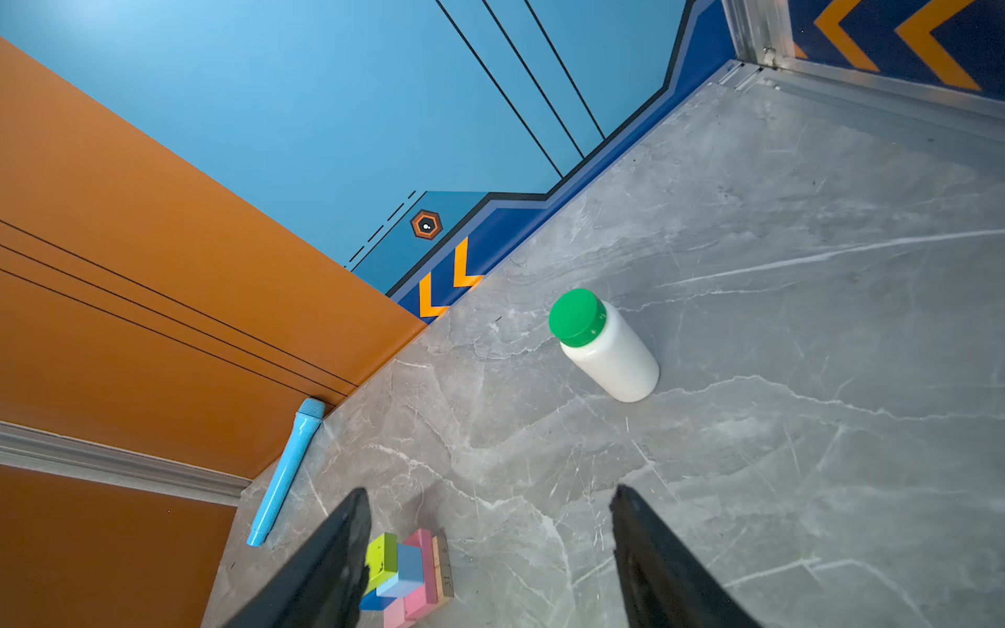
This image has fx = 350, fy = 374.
(1) From the camera's view, which of left or right makes the statement 'the green cap near (577, 319) lies to the ___ of the light-blue toy microphone' true?
Solution: right
(2) To crop away whatever lies beyond the light-blue toy microphone, on the side opposite the green cap near (577, 319), which edge of the image would you trim, right or left?
Solution: left
(3) A robot must reject the incorrect claim about distance to the camera. Which does it reject: the light-blue toy microphone is nearer or the green cap near (577, 319) is nearer?
Solution: the light-blue toy microphone is nearer
(4) Would a stick that only spans the distance from the camera to the green cap near (577, 319) be long enough to touch the light-blue toy microphone from the camera?
Solution: no
